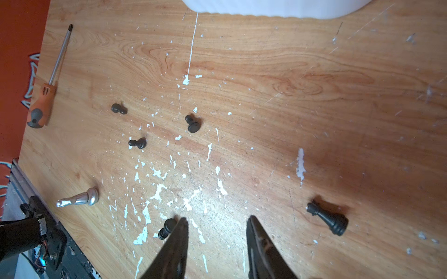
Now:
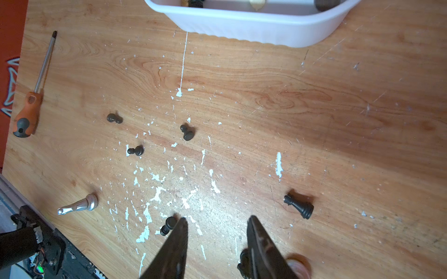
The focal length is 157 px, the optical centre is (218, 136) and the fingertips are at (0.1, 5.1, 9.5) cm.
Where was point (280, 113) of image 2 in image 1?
[304, 101]
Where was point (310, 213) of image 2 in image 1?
[344, 228]
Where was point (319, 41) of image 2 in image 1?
[356, 9]
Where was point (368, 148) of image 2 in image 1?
[428, 146]
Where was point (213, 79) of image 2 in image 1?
[224, 63]
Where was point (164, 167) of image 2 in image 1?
[167, 162]
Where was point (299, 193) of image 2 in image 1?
[327, 201]
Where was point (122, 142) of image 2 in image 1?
[125, 134]
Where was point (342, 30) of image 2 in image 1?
out of view
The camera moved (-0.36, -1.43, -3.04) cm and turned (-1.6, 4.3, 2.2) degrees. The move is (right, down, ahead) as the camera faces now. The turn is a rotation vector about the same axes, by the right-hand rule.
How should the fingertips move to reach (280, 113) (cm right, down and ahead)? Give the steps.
Same point in image 1: (304, 101)
Lens distortion: small
With the camera's turn undone = (304, 101) rotated by (1.6, -4.3, -2.2) degrees = (288, 95)
Parallax in y = 95 - 113 = -18 px
Pixels from centre = 95 - 136 = -41 px
Depth = (focal length * move down - pixels from centre * move ahead) / parallax = (157 * (-1.43) - (-41) * (-3.04)) / (-18) = (-224.51 - 124.64) / (-18) = -349.15 / (-18) = 19.4 cm
Right of the camera ≈ 7.7 cm
Down from the camera ≈ -2.6 cm
Offset = (right, down, depth) - fingertips = (7.7, -2.6, 19.4) - (0.1, 5.1, 9.5) = (7.6, -7.7, 9.9) cm
Would the fingertips close on that exact spot? no
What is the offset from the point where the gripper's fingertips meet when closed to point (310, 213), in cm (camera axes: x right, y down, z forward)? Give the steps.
Same point in image 1: (344, 228)
Lens distortion: small
With the camera's turn undone = (344, 228) rotated by (1.6, -4.3, -2.2) degrees = (327, 213)
Parallax in x = 327 - 310 = 17 px
Pixels from centre = 327 - 218 = 109 px
Depth = (focal length * move right - pixels from centre * move ahead) / parallax = (157 * (-0.36) - 109 * (-3.04)) / 17 = (-56.52 - (-331.36)) / 17 = 274.84 / 17 = 16.2 cm
Right of the camera ≈ 9.6 cm
Down from the camera ≈ 7.4 cm
Offset = (right, down, depth) - fingertips = (9.6, 7.4, 16.2) - (0.1, 5.1, 9.5) = (9.5, 2.3, 6.7) cm
Would the fingertips close on that exact spot? no
